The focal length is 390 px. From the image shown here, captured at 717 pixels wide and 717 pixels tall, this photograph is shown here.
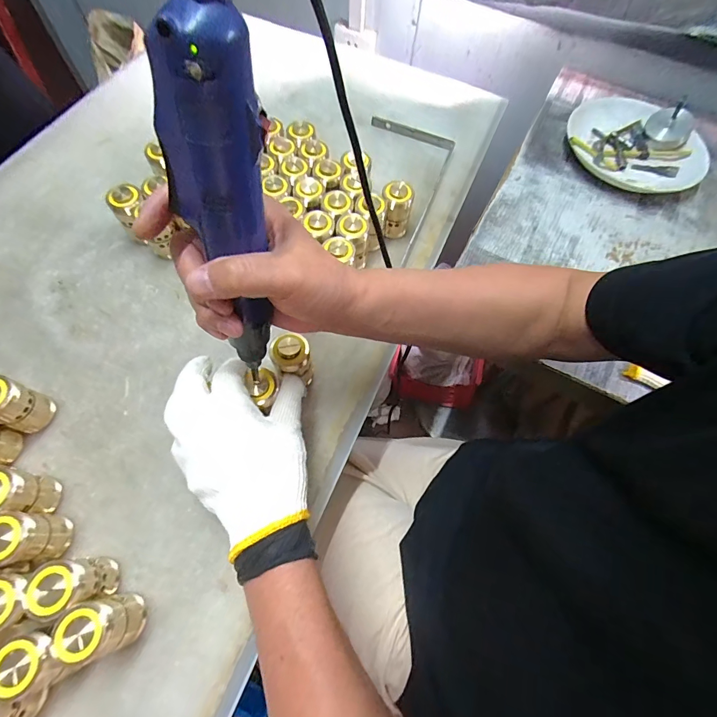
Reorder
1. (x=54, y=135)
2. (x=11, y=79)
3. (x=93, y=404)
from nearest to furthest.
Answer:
(x=93, y=404)
(x=54, y=135)
(x=11, y=79)

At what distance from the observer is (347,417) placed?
41.2cm

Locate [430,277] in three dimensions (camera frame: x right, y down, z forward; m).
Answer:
(0.059, -0.067, 0.320)

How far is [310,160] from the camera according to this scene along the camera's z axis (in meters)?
0.48

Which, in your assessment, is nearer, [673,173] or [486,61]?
[673,173]

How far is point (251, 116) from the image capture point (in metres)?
0.18

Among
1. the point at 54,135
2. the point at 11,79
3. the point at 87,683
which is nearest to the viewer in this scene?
the point at 87,683

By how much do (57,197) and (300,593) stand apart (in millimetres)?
556

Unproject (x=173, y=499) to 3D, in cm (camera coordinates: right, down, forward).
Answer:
(-17.5, 13.4, 36.8)

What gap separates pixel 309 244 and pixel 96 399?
30.6cm

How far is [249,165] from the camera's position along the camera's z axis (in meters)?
0.20

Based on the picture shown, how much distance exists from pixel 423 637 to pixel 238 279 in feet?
1.24

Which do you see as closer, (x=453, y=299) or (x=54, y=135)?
(x=453, y=299)

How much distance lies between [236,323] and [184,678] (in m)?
0.30

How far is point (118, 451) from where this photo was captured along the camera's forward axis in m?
0.38

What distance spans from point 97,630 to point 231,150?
1.092ft

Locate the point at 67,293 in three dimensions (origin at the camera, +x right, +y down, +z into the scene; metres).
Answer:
(-0.339, -0.076, 0.453)

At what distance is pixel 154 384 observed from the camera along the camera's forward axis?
1.356 ft

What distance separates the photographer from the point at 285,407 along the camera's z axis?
344 millimetres

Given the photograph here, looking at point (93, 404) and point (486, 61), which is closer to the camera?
point (93, 404)

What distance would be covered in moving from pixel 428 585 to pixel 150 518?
278 millimetres

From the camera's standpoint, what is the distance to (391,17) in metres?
0.75

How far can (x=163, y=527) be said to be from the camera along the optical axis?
357mm
